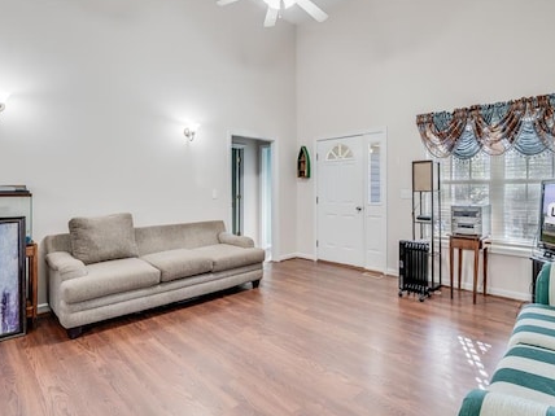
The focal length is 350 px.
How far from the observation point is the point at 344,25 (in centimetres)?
524

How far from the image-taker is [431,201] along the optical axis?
4309mm

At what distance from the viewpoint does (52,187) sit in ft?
12.5

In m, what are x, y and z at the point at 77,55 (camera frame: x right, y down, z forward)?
(-2.16, -1.68, 3.86)

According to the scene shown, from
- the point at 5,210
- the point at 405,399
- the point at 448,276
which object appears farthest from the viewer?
the point at 448,276

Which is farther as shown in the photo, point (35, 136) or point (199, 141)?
point (199, 141)

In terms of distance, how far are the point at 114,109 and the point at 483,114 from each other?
4299 mm

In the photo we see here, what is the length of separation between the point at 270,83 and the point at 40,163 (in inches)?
135

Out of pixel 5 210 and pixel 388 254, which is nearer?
pixel 5 210

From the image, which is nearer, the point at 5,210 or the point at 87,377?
the point at 87,377

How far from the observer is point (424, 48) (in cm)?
432

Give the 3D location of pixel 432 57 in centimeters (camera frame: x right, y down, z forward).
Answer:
(204, -198, 425)

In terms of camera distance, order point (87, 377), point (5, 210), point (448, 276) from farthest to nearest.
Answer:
1. point (448, 276)
2. point (5, 210)
3. point (87, 377)

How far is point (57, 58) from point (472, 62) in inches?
183

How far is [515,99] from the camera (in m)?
3.57

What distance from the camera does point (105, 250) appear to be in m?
3.83

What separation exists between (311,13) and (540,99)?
8.29 feet

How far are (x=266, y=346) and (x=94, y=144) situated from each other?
9.60 feet

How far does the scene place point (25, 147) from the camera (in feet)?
11.9

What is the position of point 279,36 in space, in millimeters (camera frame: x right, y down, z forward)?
(51, -2938, 5738)

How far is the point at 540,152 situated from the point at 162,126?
14.5 ft

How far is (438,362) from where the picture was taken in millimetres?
2533

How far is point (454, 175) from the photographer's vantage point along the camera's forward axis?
418 cm
